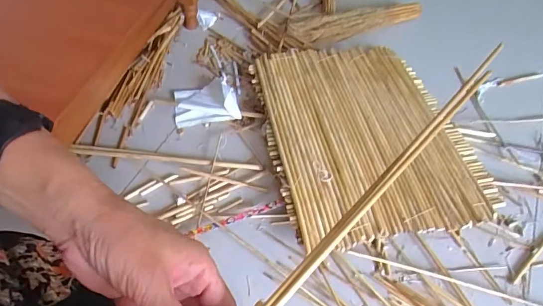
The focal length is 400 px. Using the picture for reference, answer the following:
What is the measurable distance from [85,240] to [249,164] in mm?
584

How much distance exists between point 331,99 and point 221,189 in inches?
12.79

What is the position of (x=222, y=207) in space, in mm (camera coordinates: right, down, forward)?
(-95, 107, 775)

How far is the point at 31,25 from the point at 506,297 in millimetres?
978

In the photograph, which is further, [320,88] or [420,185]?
[320,88]

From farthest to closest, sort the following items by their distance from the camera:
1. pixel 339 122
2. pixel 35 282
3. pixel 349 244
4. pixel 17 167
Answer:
pixel 339 122
pixel 349 244
pixel 35 282
pixel 17 167

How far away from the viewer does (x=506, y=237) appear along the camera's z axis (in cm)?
78.9

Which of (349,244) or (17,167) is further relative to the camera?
(349,244)

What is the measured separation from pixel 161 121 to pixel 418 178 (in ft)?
1.81

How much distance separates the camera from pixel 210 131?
85.8 centimetres

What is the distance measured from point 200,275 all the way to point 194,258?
13 millimetres

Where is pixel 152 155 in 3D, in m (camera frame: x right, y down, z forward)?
(-0.243, 0.006, 0.806)

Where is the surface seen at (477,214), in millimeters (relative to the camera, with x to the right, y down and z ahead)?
(392, 117, 753)

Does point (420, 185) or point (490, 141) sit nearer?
point (420, 185)

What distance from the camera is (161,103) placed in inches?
34.31

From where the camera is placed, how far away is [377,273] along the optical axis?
72.7 centimetres

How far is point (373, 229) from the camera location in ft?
2.40

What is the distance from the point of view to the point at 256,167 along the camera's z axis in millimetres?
824

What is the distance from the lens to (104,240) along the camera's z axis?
0.24 m

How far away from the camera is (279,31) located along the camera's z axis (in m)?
1.03

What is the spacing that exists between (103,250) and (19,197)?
0.07m

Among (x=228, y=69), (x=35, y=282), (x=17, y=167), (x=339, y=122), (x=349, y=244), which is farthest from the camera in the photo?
(x=228, y=69)

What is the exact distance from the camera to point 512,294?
0.73 metres
